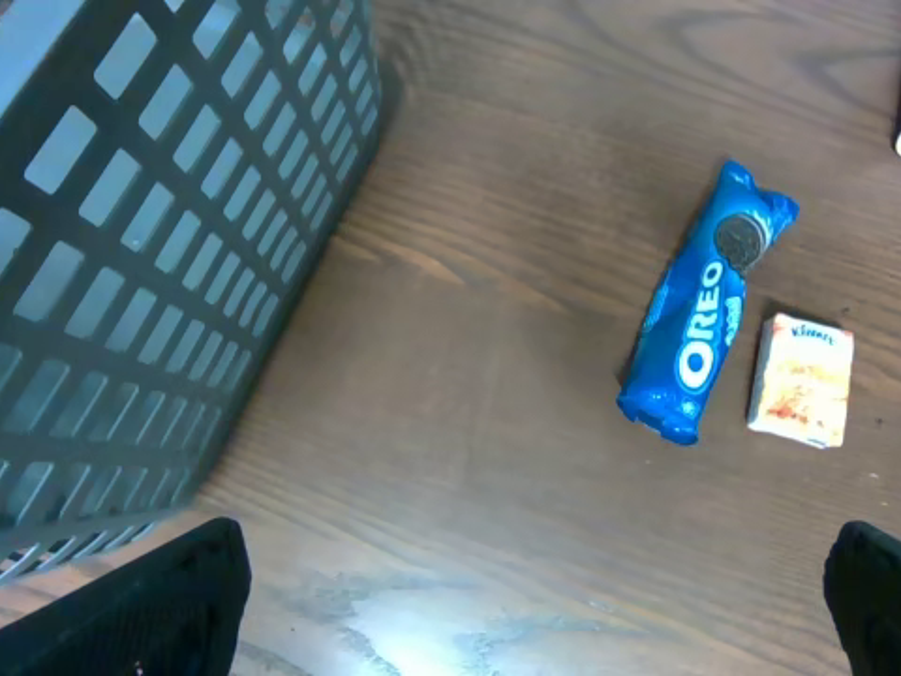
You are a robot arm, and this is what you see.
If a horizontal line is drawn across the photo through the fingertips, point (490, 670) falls below it.
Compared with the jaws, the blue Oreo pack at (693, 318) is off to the right.
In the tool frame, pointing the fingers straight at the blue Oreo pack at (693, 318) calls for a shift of 10.1 cm right and 8.5 cm down.
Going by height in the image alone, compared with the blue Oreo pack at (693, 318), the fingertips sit lower.
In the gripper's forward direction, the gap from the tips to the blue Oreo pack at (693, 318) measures 28.2 cm.
